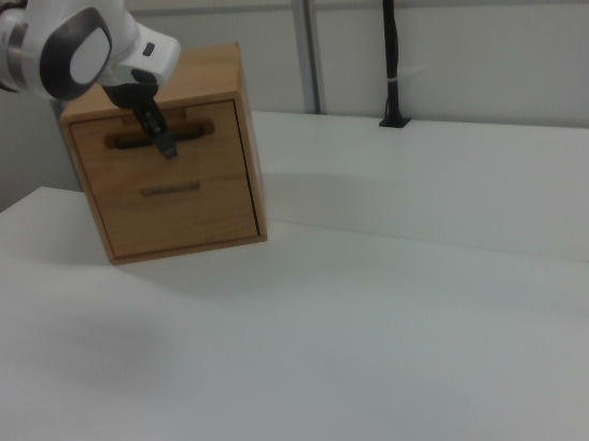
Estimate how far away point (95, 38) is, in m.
0.751
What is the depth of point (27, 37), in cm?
72.2
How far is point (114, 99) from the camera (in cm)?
90.5
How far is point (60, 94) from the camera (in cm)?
75.2
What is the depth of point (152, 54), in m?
0.844
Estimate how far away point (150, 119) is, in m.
0.933
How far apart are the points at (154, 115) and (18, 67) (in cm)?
23.0
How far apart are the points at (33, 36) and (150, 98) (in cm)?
21.5
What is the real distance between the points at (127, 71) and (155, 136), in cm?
11.2
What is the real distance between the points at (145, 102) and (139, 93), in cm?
2.1
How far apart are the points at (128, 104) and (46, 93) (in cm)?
17.2
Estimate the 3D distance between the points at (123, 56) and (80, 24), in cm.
9.8
